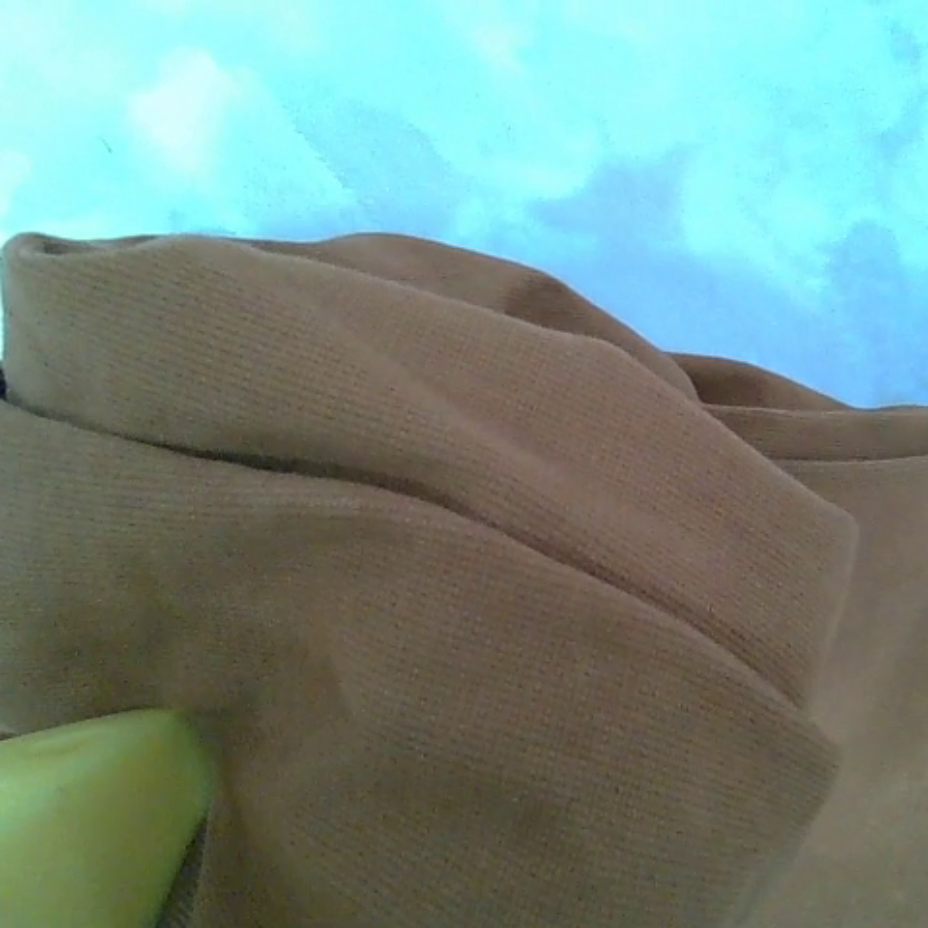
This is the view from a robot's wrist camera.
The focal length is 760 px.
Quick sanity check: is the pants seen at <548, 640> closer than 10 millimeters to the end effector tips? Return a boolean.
false
